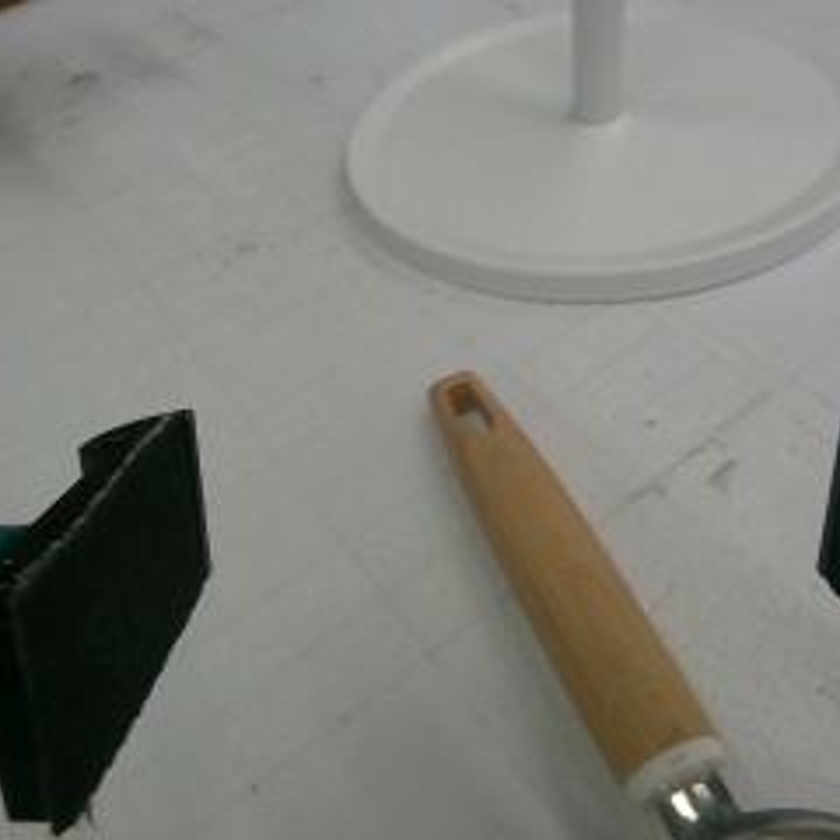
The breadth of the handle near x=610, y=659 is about 2.1 centimeters.
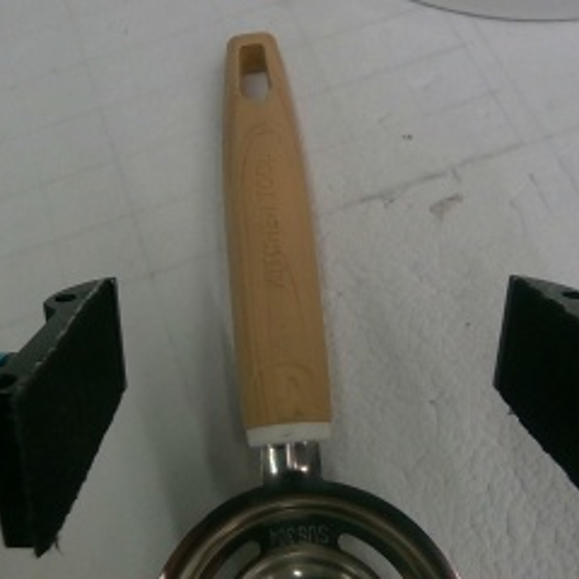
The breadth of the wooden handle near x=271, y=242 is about 2.2 centimeters.
